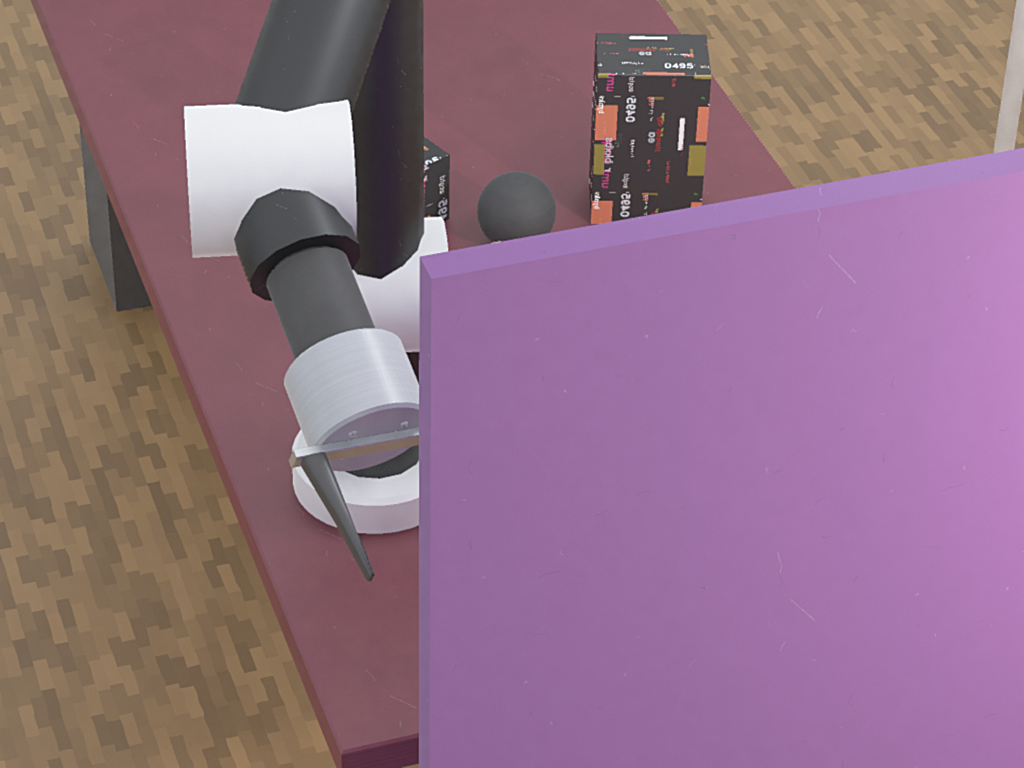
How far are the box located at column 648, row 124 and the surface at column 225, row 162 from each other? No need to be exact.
The box located at column 648, row 124 and the surface at column 225, row 162 are 0.7 metres apart.

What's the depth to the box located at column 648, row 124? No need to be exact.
Along the camera's viewing axis, the box located at column 648, row 124 is 2.3 metres out.

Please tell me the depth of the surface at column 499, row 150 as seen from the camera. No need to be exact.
The surface at column 499, row 150 sits 2.5 metres from the camera.

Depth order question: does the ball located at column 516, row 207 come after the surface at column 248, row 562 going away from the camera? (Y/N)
N

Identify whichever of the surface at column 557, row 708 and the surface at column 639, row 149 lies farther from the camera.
Of the surface at column 557, row 708 and the surface at column 639, row 149, the one sitting further away is the surface at column 639, row 149.

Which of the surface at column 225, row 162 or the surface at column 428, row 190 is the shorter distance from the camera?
Depth-wise, of the surface at column 225, row 162 and the surface at column 428, row 190, the nearer is the surface at column 225, row 162.

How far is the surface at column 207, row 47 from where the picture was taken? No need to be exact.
The surface at column 207, row 47 is at a depth of 2.6 metres.

